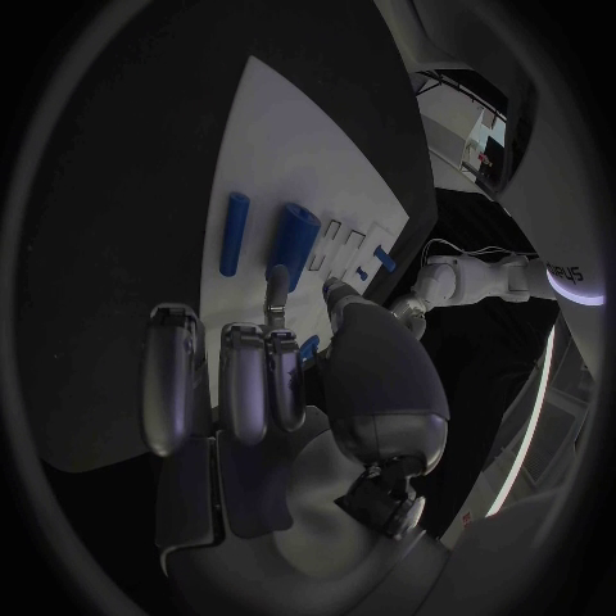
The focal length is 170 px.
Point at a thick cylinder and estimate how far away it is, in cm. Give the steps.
Position in the image: (298, 243)
Edges: (273, 240), (309, 254)
Size in pixels = √((309 − 273)² + (254 − 240)²) = 39 px
Physical size ≈ 3.1 cm
Depth = focal length × physical size ÷ size in pixels = 170 × 3.1 ÷ 39 = 13.5 cm
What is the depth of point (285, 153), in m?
0.107
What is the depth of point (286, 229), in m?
0.127
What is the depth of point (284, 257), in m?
0.137
